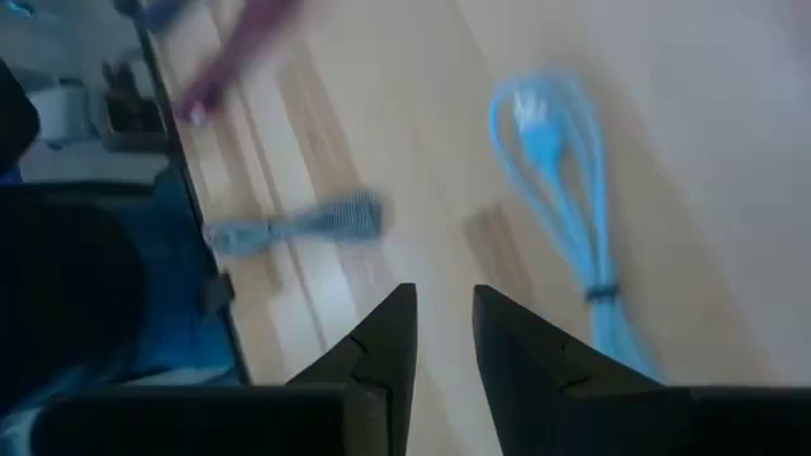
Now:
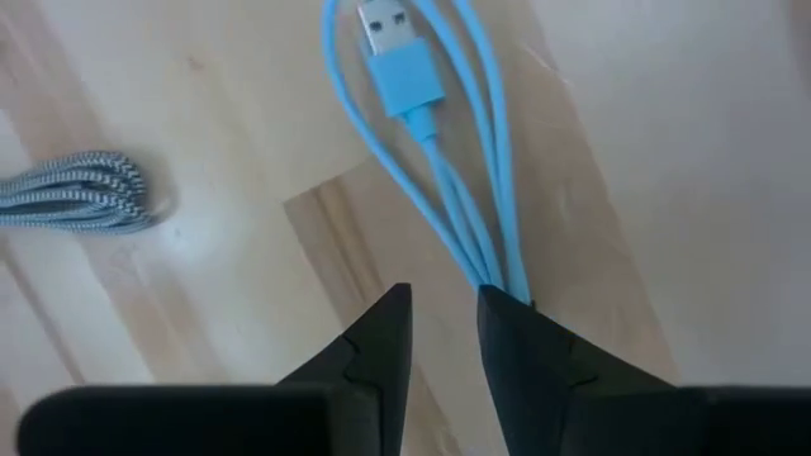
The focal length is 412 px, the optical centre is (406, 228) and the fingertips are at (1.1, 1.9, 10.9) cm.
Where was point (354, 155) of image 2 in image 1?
[508, 192]
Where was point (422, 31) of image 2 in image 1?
[553, 113]
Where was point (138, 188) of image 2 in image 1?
[374, 212]
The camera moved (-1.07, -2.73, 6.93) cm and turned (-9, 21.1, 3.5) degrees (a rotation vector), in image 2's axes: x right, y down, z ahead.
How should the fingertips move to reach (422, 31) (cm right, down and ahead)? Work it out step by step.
Match in image 1: (553, 113)
Lens distortion: small
Without the rotation = (553, 113) rotated by (9, -21.1, -3.5) degrees = (390, 44)
Disparity in x = 390 - 422 = -32 px
Pixels from centre = 390 - 406 = -16 px
Depth = (focal length · move right - pixels from centre · move ahead) / disparity = (412 · (-1.07) - (-16) · 6.93) / (-32) = (-440.84 - (-110.88)) / (-32) = -329.96 / (-32) = 10.3 cm
Right of the camera = (x - centre x) · depth / focal length = (422 - 406) · 10.3 / 412 = 0.4 cm
Down from the camera = (y - centre y) · depth / focal length = (31 - 228) · 10.3 / 412 = -4.9 cm
Offset = (right, down, depth) - fingertips = (0.4, -4.9, 10.3) - (1.1, 1.9, 10.9) = (-0.7, -6.8, -0.6) cm
Between the fingers? no
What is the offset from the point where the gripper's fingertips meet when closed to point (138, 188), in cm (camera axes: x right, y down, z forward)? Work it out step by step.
Match in image 1: (374, 212)
Lens distortion: small
Without the rotation = (374, 212) rotated by (9, -21.1, -3.5) degrees = (203, 148)
Disparity in x = 203 - 138 = 65 px
Pixels from centre = 203 - 406 = -203 px
Depth = (focal length · move right - pixels from centre · move ahead) / disparity = (412 · (-1.07) - (-203) · 6.93) / 65 = (-440.84 - (-1406.79)) / 65 = 965.95 / 65 = 14.9 cm
Right of the camera = (x - centre x) · depth / focal length = (138 - 406) · 14.9 / 412 = -9.7 cm
Down from the camera = (y - centre y) · depth / focal length = (188 - 228) · 14.9 / 412 = -1.4 cm
Offset = (right, down, depth) - fingertips = (-9.7, -1.4, 14.9) - (1.1, 1.9, 10.9) = (-10.8, -3.3, 4.0) cm
Between the fingers? no
